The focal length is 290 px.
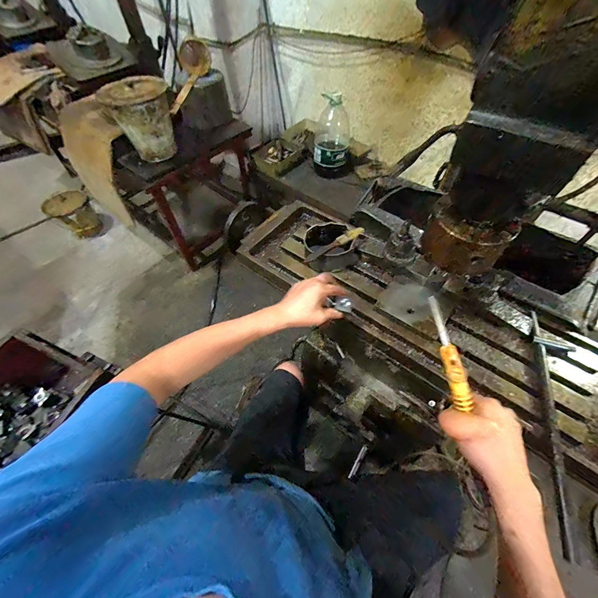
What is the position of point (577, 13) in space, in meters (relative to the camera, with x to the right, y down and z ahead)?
(0.223, -0.228, 0.230)

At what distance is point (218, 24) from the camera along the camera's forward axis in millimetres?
1588

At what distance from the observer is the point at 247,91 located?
1.883 meters

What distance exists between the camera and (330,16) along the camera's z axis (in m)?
1.468

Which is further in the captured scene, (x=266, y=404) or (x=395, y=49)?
(x=395, y=49)

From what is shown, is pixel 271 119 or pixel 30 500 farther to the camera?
pixel 271 119

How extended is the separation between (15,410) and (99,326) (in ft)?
3.774

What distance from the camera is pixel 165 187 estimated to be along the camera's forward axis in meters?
1.997

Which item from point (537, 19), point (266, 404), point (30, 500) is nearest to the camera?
point (30, 500)

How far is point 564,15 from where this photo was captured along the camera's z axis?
0.771 ft

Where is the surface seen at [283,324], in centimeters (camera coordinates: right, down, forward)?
(-2.4, 4.1, 45.1)

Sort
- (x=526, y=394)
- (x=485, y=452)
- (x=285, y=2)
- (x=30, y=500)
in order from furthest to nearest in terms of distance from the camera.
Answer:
(x=285, y=2)
(x=526, y=394)
(x=485, y=452)
(x=30, y=500)

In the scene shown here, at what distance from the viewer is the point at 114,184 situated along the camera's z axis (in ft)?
5.575

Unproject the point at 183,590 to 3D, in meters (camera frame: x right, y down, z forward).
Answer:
(-0.078, 0.197, 0.195)

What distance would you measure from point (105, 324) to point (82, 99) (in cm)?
113.4

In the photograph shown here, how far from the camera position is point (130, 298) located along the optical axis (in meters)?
1.693

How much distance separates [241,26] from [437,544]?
2342mm

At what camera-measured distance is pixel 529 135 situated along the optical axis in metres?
0.290

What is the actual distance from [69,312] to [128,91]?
1192 millimetres

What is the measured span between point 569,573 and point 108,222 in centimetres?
288.0

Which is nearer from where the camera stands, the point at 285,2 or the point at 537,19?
the point at 537,19

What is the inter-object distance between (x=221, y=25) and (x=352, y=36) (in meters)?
0.735

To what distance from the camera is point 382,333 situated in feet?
1.865
